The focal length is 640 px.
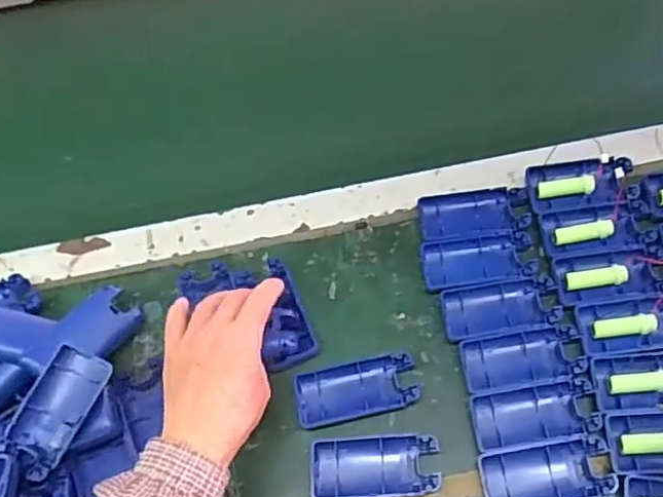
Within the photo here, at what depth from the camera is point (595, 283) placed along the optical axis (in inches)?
19.59

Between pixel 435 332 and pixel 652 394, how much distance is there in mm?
174

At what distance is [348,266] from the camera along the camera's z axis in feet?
1.810

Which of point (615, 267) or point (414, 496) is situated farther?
point (615, 267)

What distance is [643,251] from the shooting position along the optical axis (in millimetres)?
508

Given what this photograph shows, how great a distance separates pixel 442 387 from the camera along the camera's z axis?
1.603 ft

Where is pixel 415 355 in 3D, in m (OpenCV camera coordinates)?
(0.069, 0.088, 0.503)

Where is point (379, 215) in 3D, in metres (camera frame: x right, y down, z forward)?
(0.045, -0.028, 0.569)

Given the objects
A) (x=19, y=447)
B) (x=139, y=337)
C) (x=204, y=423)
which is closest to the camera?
(x=204, y=423)

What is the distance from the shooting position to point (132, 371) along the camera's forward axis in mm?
533

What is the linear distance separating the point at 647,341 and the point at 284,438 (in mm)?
294

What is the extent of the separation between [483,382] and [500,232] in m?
0.135

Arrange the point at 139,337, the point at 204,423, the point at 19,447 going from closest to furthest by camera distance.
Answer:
the point at 204,423, the point at 19,447, the point at 139,337

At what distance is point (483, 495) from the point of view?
0.437 m

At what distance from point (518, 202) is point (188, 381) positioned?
31.1 cm

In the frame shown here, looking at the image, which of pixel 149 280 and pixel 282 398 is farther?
pixel 149 280

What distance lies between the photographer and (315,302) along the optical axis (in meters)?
0.541

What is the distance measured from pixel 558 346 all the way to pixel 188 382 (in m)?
0.281

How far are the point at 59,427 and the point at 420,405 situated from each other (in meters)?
0.267

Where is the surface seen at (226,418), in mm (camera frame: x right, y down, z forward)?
(-68, 113, 420)

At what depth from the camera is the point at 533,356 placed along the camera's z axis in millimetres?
488

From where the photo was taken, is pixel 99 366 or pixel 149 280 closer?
pixel 99 366

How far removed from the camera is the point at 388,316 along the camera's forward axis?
52.5 cm
